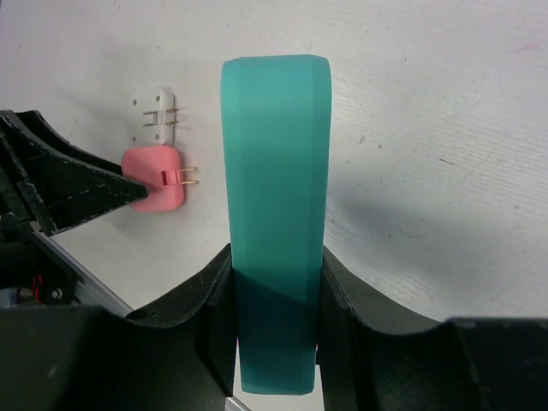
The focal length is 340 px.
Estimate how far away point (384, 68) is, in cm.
25.2
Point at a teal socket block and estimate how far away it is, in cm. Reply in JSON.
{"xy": [275, 98], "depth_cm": 9.0}
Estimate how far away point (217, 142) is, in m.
0.33
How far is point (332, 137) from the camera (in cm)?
27.3
